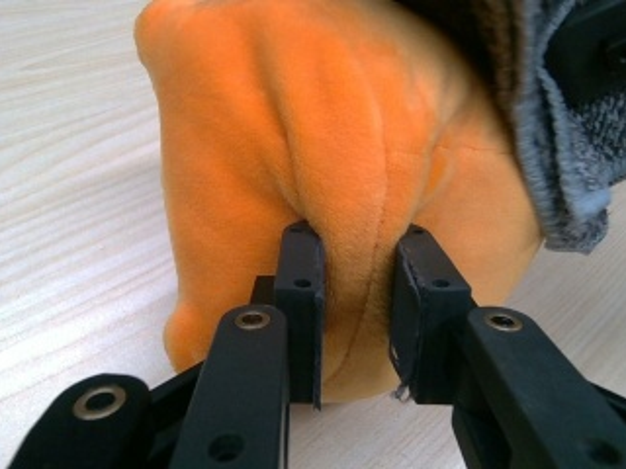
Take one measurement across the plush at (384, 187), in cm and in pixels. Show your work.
True size ≈ 9.7 cm
Edge pixels: (167, 208), (520, 174)
Size in the image = √((520 - 167)² + (208 - 174)²) = 355 px
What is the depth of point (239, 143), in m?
0.10
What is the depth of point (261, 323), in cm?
7.2
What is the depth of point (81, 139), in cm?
21.8
